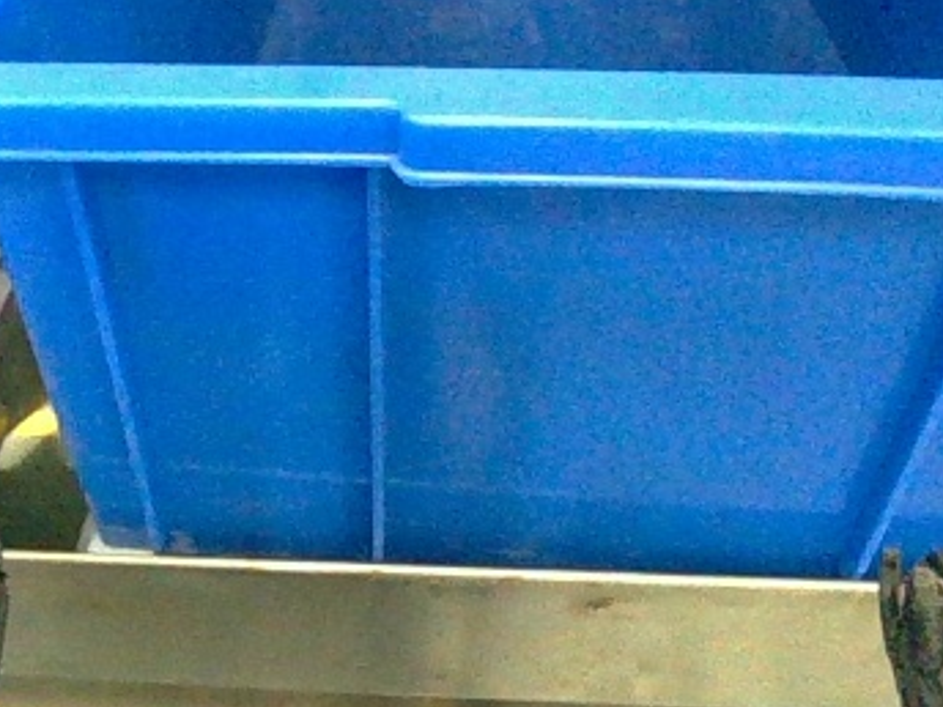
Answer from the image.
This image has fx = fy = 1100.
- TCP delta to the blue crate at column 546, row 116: Right by 28 mm, up by 1 mm, forward by 126 mm
